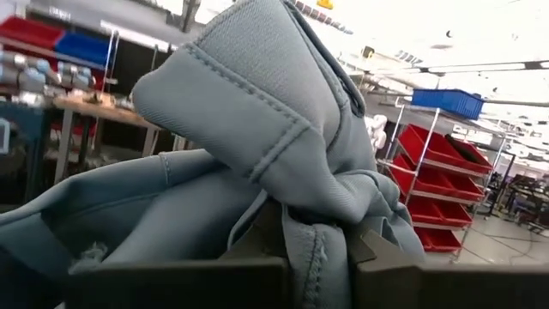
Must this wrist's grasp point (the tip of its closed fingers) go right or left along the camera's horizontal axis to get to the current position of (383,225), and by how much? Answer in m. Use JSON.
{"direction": "right", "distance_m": 0.028}

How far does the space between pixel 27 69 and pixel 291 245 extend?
103.37 inches

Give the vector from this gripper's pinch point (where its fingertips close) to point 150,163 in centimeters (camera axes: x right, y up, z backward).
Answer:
(-6.2, 1.5, -0.4)

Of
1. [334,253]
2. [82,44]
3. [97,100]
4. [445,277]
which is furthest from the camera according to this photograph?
[82,44]

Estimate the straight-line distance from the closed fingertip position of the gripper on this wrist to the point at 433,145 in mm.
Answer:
3028

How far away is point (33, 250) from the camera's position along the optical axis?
10.9 centimetres

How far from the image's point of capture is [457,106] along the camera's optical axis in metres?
2.507

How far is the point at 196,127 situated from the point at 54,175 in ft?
9.338

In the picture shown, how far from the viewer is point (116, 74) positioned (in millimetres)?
3847

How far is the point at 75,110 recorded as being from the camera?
2.040 m

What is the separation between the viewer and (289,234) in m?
0.069

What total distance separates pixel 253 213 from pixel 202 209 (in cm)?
2.5

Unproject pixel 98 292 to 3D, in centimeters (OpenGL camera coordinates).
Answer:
(-2.3, -1.7, -3.5)

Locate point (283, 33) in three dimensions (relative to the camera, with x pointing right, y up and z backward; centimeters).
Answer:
(0.2, 3.2, -7.2)

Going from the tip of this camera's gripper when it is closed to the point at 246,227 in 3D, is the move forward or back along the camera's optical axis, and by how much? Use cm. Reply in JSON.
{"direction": "back", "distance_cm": 2.4}

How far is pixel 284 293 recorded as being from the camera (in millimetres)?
36

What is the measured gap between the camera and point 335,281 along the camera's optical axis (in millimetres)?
62

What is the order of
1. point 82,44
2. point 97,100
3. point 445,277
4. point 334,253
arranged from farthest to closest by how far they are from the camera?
point 82,44 → point 97,100 → point 334,253 → point 445,277

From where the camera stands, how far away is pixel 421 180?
8.863 ft

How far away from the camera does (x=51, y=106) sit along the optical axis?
6.699 feet

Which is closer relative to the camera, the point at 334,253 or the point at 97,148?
the point at 334,253

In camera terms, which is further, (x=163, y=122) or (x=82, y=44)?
(x=82, y=44)

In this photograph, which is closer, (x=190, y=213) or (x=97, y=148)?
(x=190, y=213)

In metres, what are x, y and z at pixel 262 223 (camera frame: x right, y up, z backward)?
(-0.003, -0.019, -0.076)

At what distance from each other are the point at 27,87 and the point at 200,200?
102.03 inches

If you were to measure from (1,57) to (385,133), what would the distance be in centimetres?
340.4

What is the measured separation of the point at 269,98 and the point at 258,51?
0.040ft
